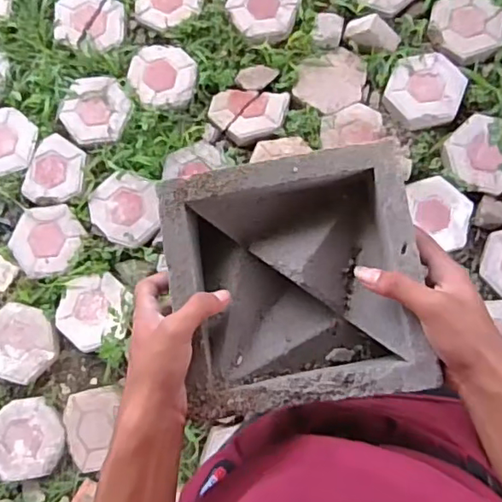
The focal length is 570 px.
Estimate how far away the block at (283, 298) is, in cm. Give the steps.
Endpoints: (171, 307), (424, 266)
Real size ≈ 21.6 cm
Apparent size = √((424 − 171)² + (307 − 266)²) = 256 px
Depth = focal length × real size ÷ apparent size = 570 × 21.6 ÷ 256 = 48.1 cm
